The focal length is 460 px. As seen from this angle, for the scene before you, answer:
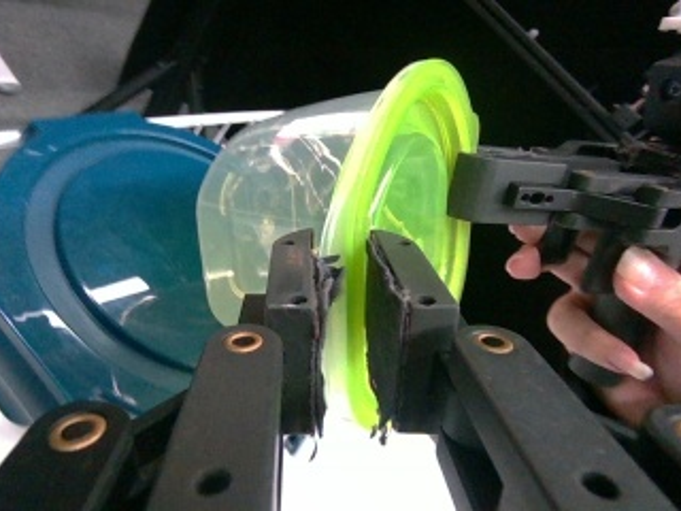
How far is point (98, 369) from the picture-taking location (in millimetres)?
122

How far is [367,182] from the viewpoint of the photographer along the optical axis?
0.106m

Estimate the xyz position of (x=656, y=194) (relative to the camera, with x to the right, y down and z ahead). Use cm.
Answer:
(10.7, -2.1, 16.7)

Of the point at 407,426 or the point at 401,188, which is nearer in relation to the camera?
the point at 407,426

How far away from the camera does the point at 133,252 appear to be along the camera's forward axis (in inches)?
6.08

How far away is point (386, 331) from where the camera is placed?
83mm

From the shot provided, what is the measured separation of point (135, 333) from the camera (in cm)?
13.6

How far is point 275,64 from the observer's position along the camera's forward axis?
1.238 m

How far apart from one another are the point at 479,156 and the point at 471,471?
0.416ft

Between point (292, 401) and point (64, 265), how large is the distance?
97mm

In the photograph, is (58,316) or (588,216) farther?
(588,216)

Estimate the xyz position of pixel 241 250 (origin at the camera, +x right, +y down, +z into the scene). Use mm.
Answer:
(-35, -2, 159)

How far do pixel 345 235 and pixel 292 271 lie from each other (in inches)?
0.80

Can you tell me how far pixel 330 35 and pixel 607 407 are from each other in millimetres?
1128

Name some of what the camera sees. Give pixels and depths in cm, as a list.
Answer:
- dark blue lid [90, 265]: 14.0 cm

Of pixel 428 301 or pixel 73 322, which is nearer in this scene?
pixel 428 301

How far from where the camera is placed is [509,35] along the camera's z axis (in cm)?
101.0

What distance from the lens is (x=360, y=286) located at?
105mm
